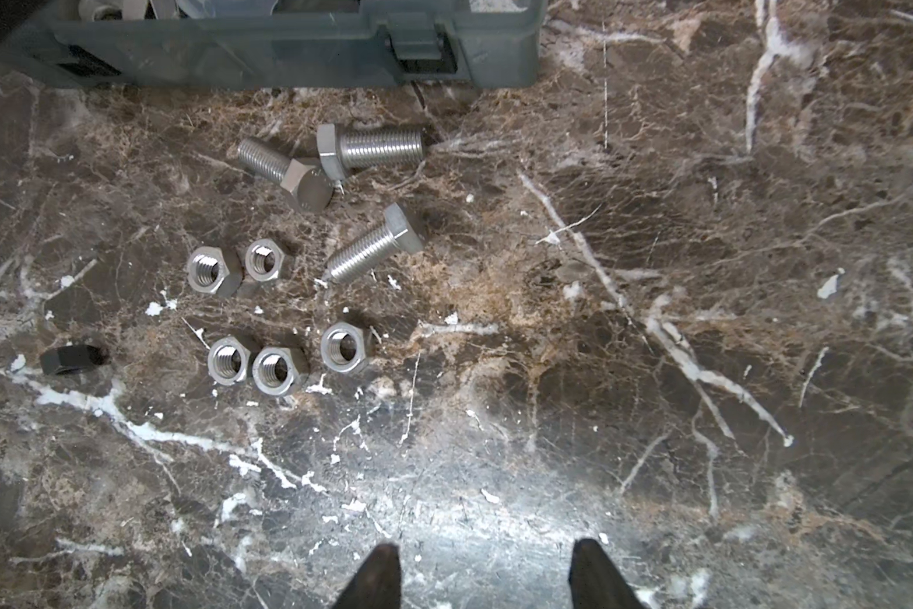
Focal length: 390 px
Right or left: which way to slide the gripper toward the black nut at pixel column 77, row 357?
left
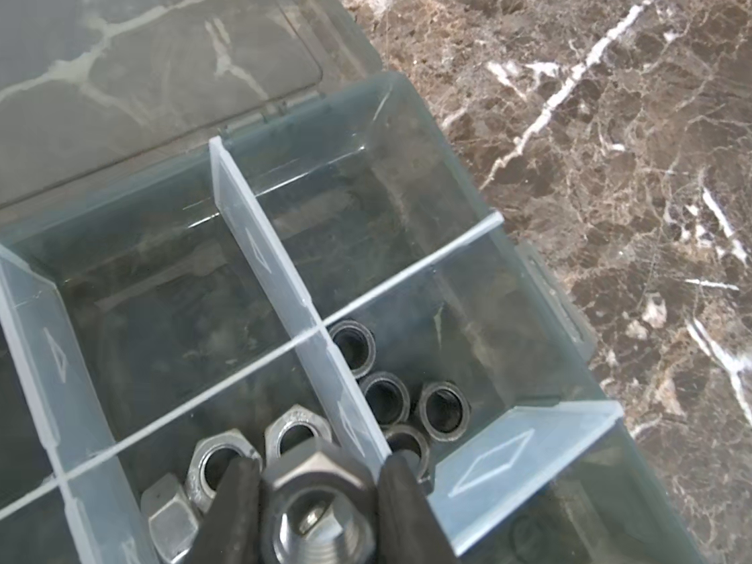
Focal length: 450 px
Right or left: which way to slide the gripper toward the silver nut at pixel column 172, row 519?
left
